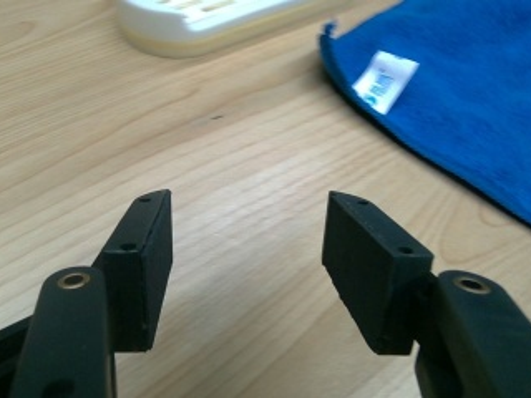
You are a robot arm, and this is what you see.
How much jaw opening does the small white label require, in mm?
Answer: around 20 mm
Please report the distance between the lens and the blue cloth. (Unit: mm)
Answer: around 184 mm
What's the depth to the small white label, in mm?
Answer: around 181 mm
